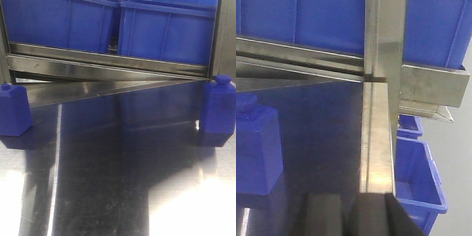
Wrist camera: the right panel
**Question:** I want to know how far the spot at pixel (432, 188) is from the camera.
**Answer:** 45.0 inches

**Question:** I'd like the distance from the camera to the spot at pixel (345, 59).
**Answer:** 24.8 inches

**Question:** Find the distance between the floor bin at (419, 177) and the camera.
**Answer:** 49.7 inches

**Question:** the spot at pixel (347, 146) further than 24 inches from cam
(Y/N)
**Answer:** N

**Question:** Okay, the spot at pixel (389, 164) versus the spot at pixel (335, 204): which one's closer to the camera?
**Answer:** the spot at pixel (335, 204)

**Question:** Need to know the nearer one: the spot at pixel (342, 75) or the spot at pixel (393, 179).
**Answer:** the spot at pixel (393, 179)

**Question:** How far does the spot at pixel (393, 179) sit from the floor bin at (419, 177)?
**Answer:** 37.2 inches

